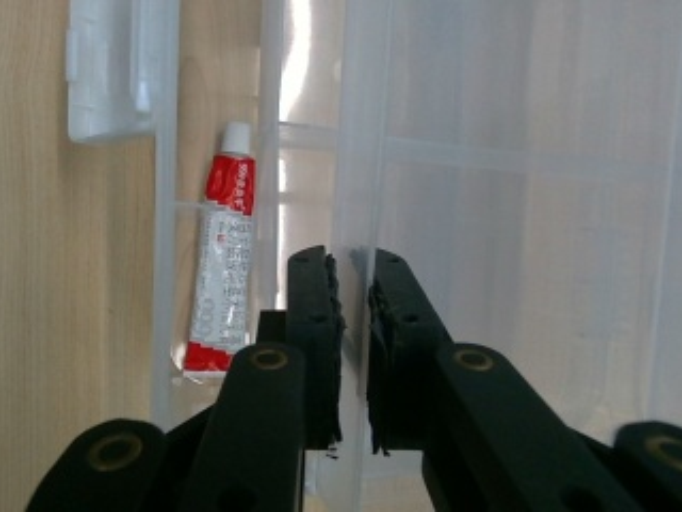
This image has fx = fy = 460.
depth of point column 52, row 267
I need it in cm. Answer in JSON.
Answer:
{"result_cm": 21.4}
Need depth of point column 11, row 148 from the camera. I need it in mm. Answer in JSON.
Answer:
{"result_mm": 205}
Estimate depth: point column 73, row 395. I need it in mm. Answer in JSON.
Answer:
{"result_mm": 219}
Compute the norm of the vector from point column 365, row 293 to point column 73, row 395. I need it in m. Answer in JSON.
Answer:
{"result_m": 0.195}
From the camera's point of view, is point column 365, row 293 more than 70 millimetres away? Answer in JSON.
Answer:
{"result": true}
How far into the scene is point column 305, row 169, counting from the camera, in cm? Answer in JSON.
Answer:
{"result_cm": 22.3}
